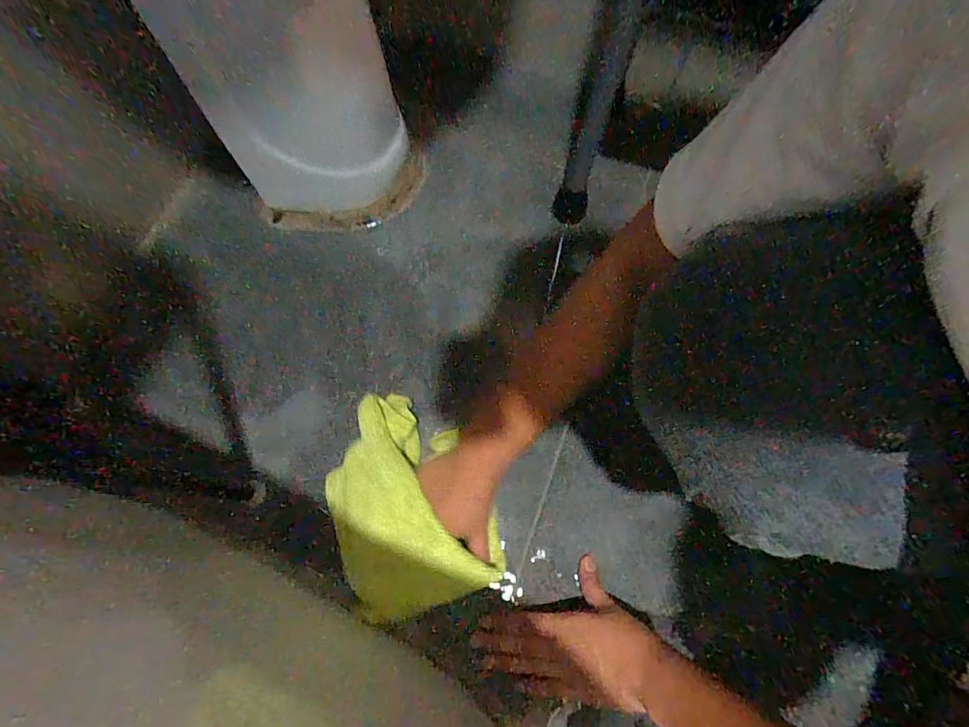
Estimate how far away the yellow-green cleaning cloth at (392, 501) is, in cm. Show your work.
Endpoints: (365, 395), (447, 603)
Real size ≈ 21.9 cm
Size in the image = √((447 − 365)² + (603 − 395)²) = 224 px
Focal length ≈ 460 px
Depth = focal length × real size / size in the image = 460 × 21.9 / 224 = 45.0 cm
